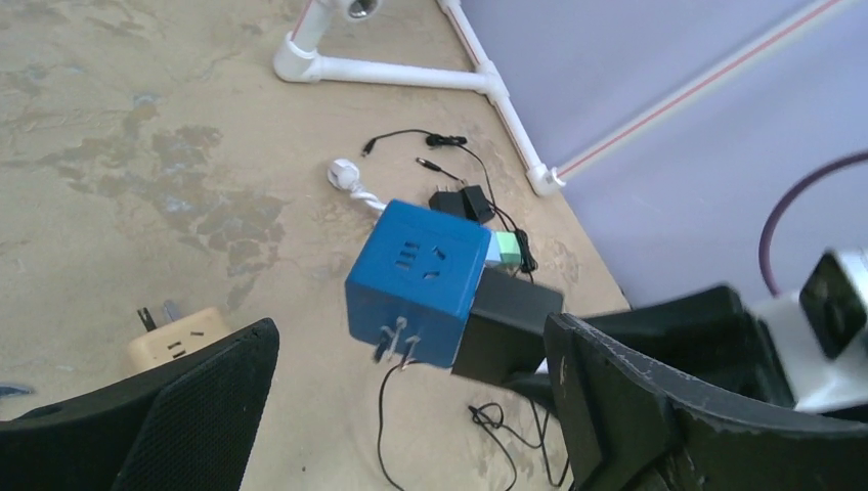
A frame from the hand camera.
**Question:** Which way across the photo must the blue cube socket adapter be dragged so that it reaches the beige cube socket? Select right or left.
A. left
B. right
**Answer:** A. left

**Question:** Seen in this image, does the gripper lie left or right of the white plug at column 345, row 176?
A. left
B. right
**Answer:** B. right

**Question:** Camera-relative depth: does the beige cube socket move closer or farther to get to the white plug?
A. closer
B. farther
**Answer:** B. farther

**Question:** The beige cube socket stays where it is. Does the white plug need to move up or down in the image to get there?
A. up
B. down
**Answer:** B. down

**Question:** Would the fingertips end up beyond the blue cube socket adapter if the gripper moved forward exactly 9 centimeters?
A. Yes
B. No
**Answer:** A. Yes

